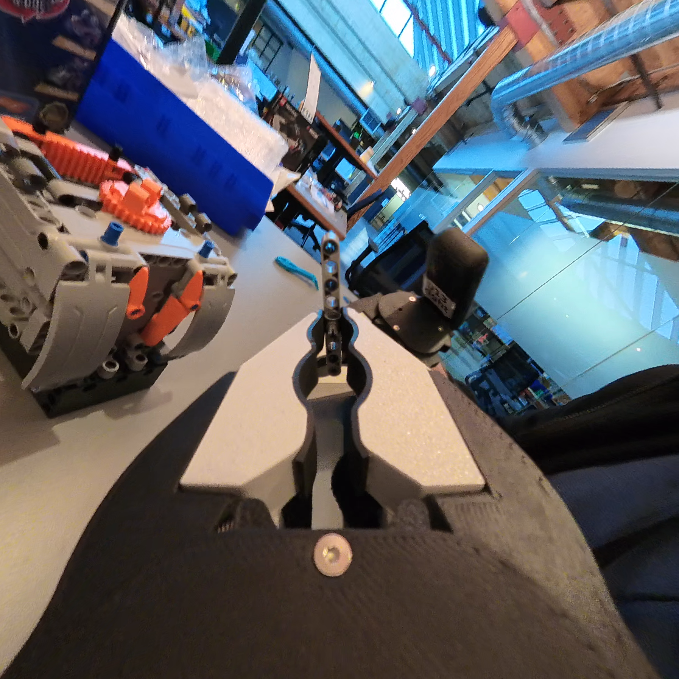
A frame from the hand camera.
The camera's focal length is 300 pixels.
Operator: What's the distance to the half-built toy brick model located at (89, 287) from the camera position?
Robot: About 10.9 centimetres.
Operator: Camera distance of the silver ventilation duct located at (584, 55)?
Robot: 229.9 centimetres or so.
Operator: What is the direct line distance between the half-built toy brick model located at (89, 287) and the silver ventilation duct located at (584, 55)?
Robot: roughly 355.1 centimetres
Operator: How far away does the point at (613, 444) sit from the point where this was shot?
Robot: Approximately 30.1 centimetres.
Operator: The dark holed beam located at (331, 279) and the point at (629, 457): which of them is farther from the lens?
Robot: The point at (629, 457) lies farther out.
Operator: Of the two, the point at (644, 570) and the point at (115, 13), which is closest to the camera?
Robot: Pretty sure it's the point at (644, 570).
